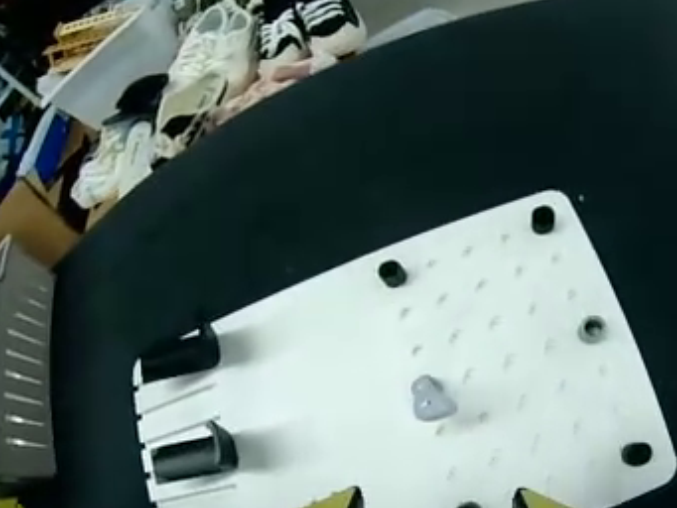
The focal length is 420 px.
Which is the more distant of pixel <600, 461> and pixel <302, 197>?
pixel <302, 197>
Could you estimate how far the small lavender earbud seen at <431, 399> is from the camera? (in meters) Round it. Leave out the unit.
0.15
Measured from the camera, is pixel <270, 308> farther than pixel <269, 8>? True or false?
false
